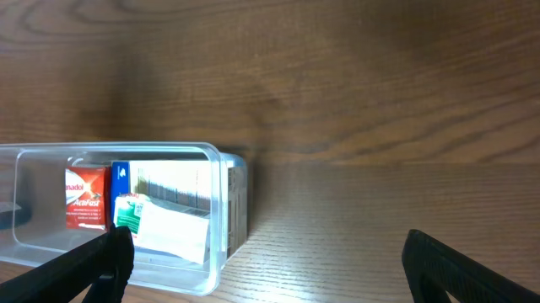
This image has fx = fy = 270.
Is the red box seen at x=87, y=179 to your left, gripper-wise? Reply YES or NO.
YES
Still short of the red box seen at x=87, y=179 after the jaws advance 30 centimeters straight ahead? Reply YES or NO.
NO
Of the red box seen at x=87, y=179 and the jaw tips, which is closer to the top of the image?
the red box seen at x=87, y=179
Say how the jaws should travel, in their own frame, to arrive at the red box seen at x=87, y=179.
left by 21.9 centimeters, then down by 9.7 centimeters, then forward by 21.1 centimeters
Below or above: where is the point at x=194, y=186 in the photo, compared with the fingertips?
above
